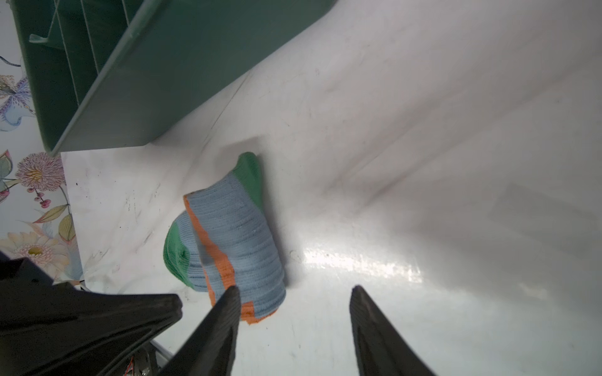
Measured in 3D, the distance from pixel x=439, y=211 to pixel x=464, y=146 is three centimetres.
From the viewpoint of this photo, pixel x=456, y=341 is eleven centimetres away.
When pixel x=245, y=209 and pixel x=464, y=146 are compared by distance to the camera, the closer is pixel x=464, y=146.
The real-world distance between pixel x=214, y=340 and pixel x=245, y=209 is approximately eight centimetres.
